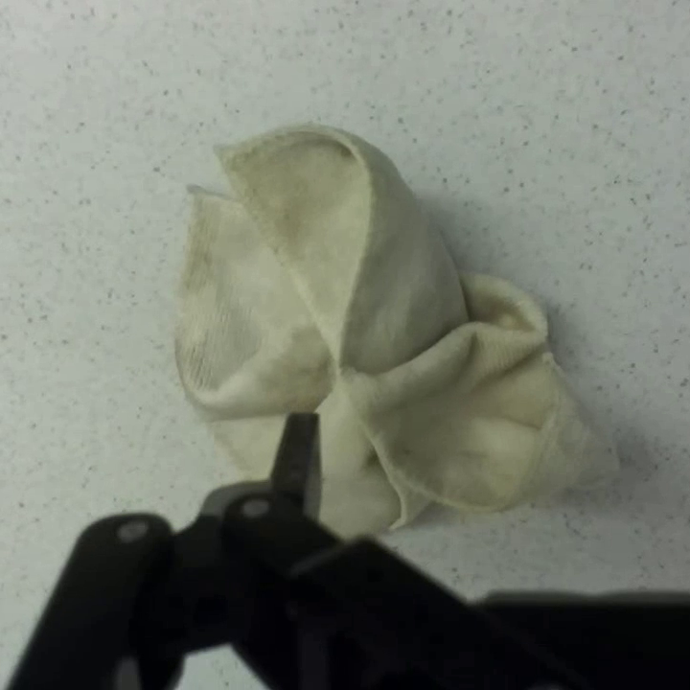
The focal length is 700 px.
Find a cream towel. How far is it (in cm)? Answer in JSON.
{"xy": [339, 327], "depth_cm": 23.0}
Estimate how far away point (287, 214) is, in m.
0.241
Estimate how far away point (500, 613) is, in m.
0.093
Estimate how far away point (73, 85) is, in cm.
28.4
